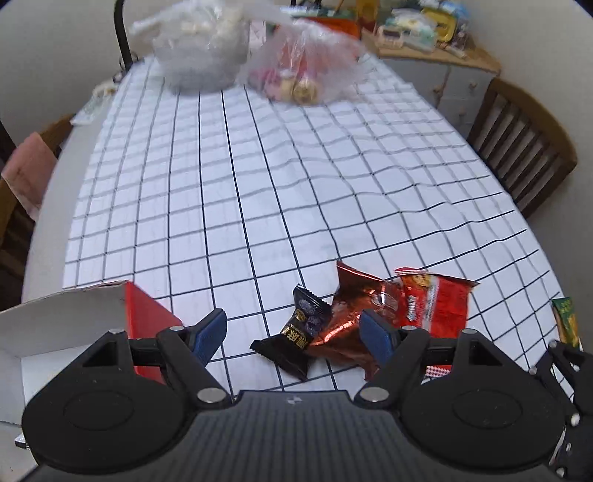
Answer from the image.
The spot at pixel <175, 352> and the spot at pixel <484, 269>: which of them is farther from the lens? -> spot at pixel <484, 269>
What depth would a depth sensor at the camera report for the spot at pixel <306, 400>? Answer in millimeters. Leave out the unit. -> 56
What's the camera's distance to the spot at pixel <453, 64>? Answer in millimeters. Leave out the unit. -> 630
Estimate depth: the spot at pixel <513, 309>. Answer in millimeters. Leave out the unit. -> 259
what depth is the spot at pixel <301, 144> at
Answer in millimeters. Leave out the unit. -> 390
